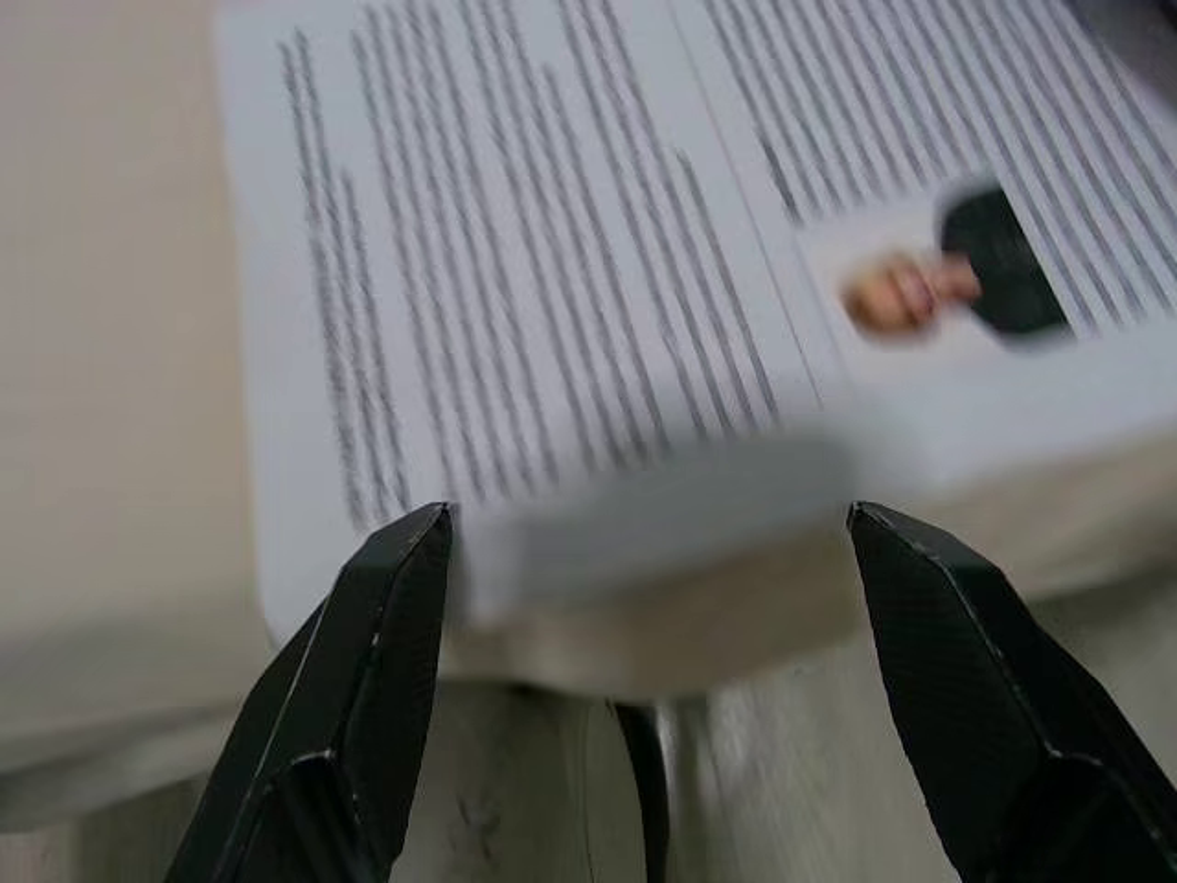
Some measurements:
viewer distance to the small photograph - 5 inches
